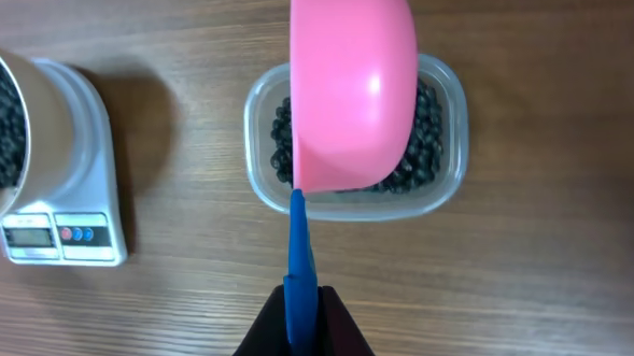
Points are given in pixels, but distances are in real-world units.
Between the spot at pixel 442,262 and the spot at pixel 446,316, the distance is 52mm.
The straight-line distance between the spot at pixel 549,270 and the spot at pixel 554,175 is 83mm.
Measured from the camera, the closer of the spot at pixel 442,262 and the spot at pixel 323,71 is the spot at pixel 323,71.
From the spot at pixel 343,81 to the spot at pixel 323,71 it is 7mm.
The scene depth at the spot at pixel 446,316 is 330mm.
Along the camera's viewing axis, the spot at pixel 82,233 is 364mm out.
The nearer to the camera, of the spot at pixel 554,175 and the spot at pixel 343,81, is the spot at pixel 343,81.
